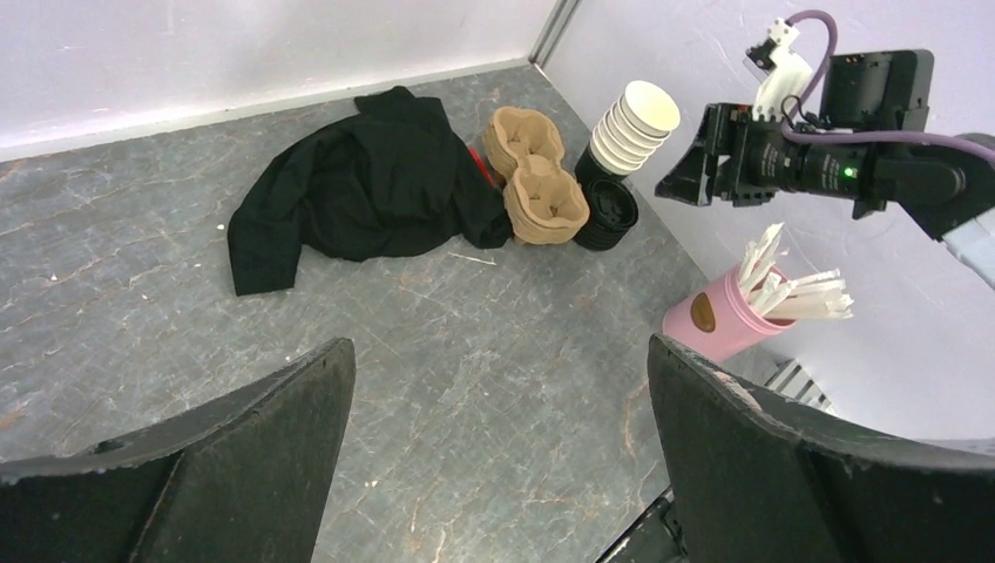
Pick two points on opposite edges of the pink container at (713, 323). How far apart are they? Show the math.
Actual size ≈ 9.8 cm
Opposite edges: (703, 290), (743, 350)
Size in pixels = √((743 - 703)² + (350 - 290)²) = 72 px
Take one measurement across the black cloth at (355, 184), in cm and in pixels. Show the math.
Actual size ≈ 30.2 cm
Opposite edges: (239, 207), (474, 161)
Size in pixels = √((474 - 239)² + (207 - 161)²) = 239 px
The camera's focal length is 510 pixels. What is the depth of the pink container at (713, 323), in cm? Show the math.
Depth = focal length · actual size / size in pixels = 510 · 9.8 / 72 = 69.4 cm
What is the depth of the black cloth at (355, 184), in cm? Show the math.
Depth = focal length · actual size / size in pixels = 510 · 30.2 / 239 = 64.4 cm
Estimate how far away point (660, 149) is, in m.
0.899
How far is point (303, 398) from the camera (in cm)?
11.0
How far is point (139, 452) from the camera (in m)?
0.071
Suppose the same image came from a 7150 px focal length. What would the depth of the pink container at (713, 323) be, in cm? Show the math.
Depth = focal length · actual size / size in pixels = 7150 · 9.8 / 72 = 973.2 cm
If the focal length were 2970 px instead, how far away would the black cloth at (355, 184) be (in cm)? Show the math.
Depth = focal length · actual size / size in pixels = 2970 · 30.2 / 239 = 375.3 cm
